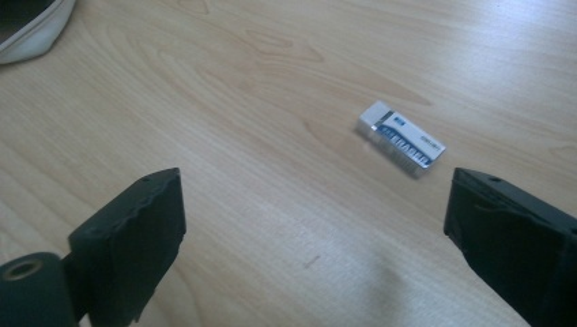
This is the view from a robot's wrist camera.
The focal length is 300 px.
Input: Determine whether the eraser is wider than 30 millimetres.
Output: no
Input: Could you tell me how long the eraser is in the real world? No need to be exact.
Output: 42 millimetres
